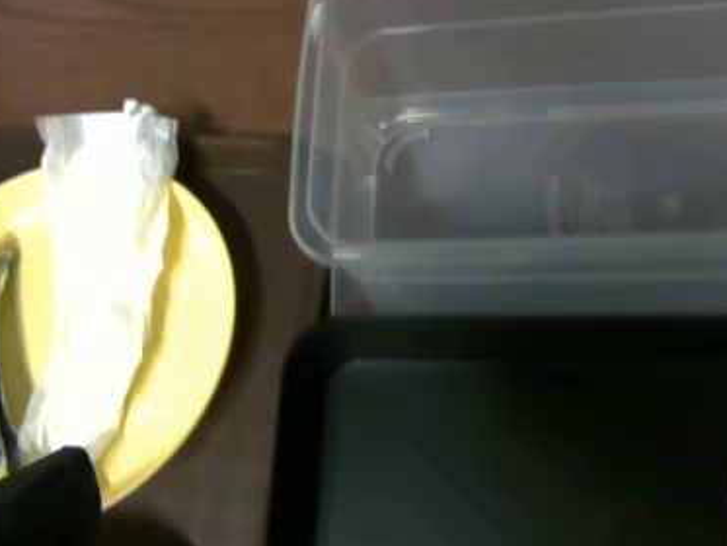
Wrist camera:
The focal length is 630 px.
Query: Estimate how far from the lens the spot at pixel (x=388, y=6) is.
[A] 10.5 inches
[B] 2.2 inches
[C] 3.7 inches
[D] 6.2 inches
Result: A
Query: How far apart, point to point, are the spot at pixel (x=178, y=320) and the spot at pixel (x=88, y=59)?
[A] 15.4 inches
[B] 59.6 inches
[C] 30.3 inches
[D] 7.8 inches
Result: D
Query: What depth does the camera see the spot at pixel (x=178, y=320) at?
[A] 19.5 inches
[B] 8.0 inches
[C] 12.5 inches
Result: C
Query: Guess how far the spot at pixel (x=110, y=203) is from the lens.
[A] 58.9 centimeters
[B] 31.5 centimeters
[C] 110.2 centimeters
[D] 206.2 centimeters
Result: B
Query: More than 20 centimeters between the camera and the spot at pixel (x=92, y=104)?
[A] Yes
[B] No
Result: A
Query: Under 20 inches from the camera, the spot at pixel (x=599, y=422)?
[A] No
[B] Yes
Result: B
